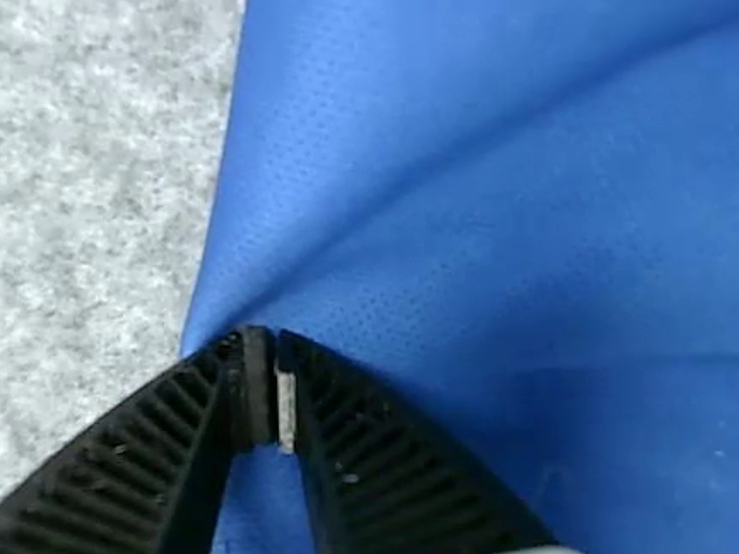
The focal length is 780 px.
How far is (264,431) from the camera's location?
0.116 meters

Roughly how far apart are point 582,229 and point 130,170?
0.217 ft

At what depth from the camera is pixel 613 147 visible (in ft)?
0.371

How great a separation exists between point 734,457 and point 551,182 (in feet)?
0.176

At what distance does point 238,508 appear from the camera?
0.120 metres

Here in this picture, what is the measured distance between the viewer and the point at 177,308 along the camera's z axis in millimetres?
114

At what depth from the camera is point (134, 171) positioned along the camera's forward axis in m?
0.110

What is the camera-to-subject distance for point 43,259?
10.9 centimetres

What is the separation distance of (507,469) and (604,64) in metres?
0.062

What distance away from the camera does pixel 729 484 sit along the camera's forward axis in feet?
0.427

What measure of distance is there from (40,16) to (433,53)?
0.056 meters

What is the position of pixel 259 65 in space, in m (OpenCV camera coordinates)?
(-0.015, -0.029, 0.105)

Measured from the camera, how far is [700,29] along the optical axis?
0.109 metres

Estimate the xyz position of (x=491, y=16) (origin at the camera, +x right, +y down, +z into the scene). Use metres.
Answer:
(0.017, -0.035, 0.105)

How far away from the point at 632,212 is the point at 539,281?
16 millimetres

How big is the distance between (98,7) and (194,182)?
0.028 m

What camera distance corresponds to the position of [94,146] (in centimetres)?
10.9

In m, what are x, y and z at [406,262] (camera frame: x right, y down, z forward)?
(0.005, -0.002, 0.115)
